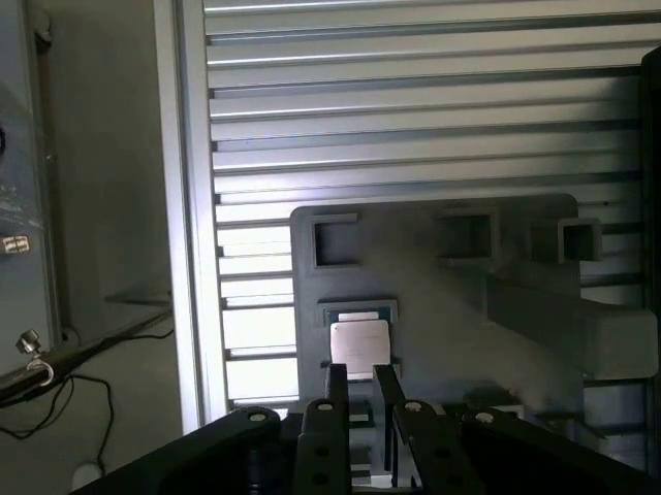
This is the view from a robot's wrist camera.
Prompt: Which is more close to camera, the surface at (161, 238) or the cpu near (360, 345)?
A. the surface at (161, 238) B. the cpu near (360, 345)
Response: B

